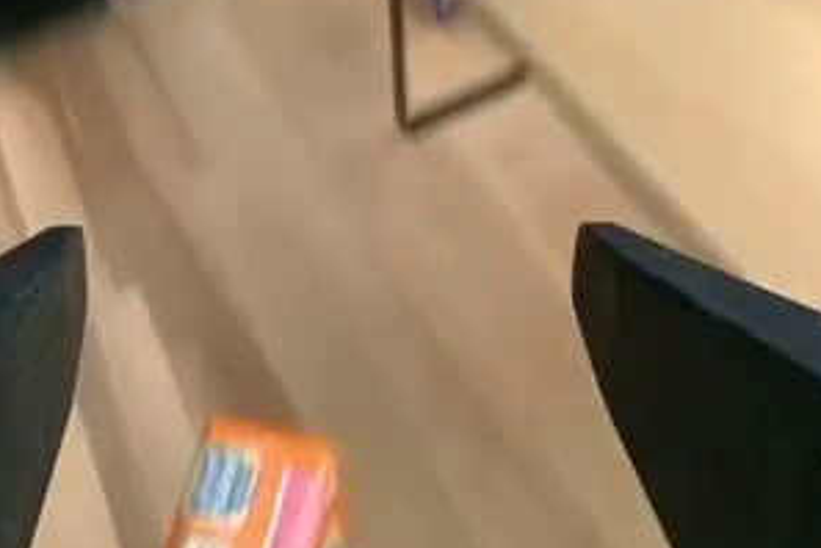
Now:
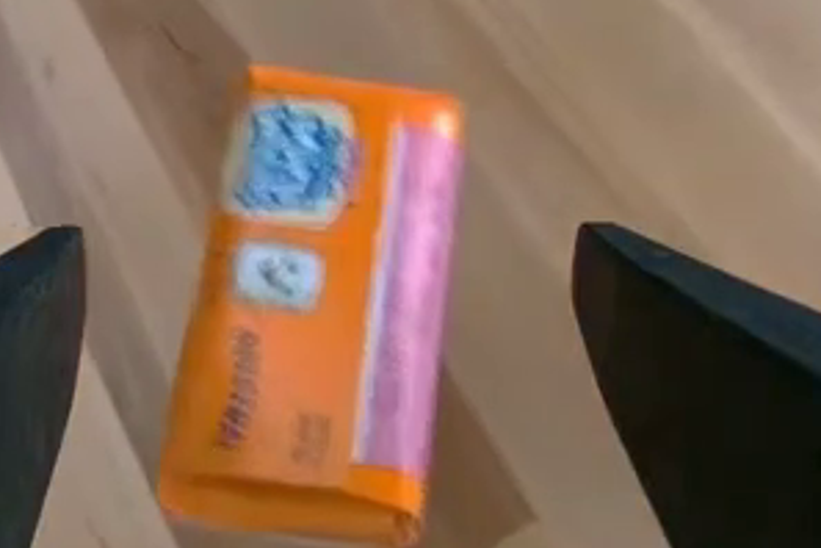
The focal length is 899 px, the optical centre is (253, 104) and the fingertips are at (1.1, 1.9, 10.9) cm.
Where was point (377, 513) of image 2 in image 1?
out of view
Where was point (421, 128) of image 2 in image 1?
[303, 468]
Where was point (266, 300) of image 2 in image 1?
out of view
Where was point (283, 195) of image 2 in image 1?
[214, 507]
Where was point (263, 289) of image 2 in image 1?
out of view
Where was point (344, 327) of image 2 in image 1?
out of view
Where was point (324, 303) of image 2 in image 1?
out of view
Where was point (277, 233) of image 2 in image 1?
[207, 533]
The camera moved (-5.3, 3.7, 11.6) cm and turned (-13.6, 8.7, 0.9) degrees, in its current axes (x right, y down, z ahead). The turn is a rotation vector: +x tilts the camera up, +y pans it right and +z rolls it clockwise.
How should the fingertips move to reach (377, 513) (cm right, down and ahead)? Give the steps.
Same point in image 1: out of view, so can't triangulate
Estimated depth ≈ 12.8 cm
Right of the camera = (x − centre x) × depth / focal length = (377 − 253) × 12.8 / 899 = 1.8 cm
Down from the camera = (y − centre y) × depth / focal length = (513 − 104) × 12.8 / 899 = 5.8 cm
From the fingertips = (right, down, depth) − fingertips = (1.8, 5.8, 12.8) − (1.1, 1.9, 10.9) = (0.7, 3.9, 1.9) cm
Between the fingers? no
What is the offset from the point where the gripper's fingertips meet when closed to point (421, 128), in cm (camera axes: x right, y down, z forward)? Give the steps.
Same point in image 1: (303, 468)
Lens distortion: small
Without the rotation = (303, 468) rotated by (13.6, -8.7, -0.9) degrees = (170, 238)
Disparity in x = 170 − 421 = -251 px
Pixels from centre = 170 − 253 = -83 px
Depth = (focal length × move right − pixels from centre × move ahead) / disparity = (899 × (-5.3) − (-83) × 11.6) / (-251) = (-4764.7 − (-962.8)) / (-251) = -3801.9 / (-251) = 15.1 cm
Right of the camera = (x − centre x) × depth / focal length = (421 − 253) × 15.1 / 899 = 2.8 cm
Down from the camera = (y − centre y) × depth / focal length = (128 − 104) × 15.1 / 899 = 0.4 cm
From the fingertips = (right, down, depth) − fingertips = (2.8, 0.4, 15.1) − (1.1, 1.9, 10.9) = (1.7, -1.5, 4.2) cm
Between the fingers? no
